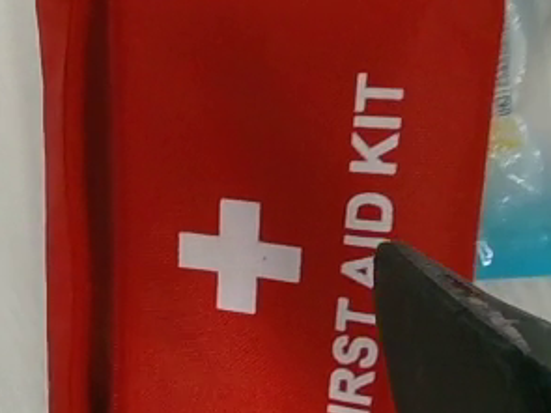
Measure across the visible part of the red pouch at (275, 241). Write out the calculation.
Actual size: about 12.6 cm
Edge pixels: (48, 245), (476, 238)
Size in the image = sqrt((476 - 48)^2 + (245 - 238)^2) = 428 px
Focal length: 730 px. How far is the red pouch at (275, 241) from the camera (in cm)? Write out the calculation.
Distance = focal length * actual size / size in the image = 730 * 12.6 / 428 = 21.5 cm
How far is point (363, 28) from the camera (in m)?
0.191
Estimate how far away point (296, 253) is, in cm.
20.8
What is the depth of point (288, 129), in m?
0.200
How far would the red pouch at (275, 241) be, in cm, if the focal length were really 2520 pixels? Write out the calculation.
Distance = focal length * actual size / size in the image = 2520 * 12.6 / 428 = 74.2 cm
